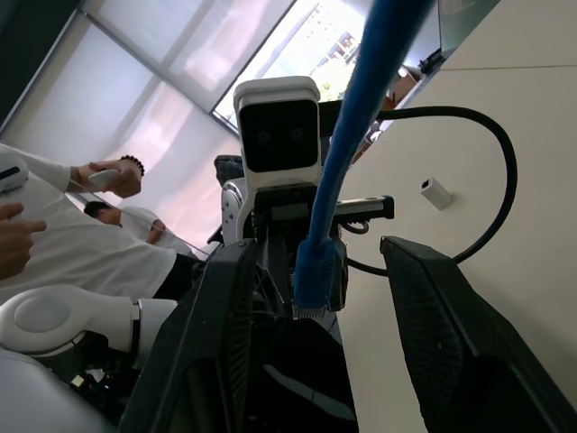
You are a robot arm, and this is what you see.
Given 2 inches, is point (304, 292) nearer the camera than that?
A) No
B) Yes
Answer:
A
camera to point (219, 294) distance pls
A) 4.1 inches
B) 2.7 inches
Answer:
B
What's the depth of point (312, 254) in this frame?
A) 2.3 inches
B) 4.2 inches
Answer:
B
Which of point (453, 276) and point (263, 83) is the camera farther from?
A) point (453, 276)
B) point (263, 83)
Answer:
B
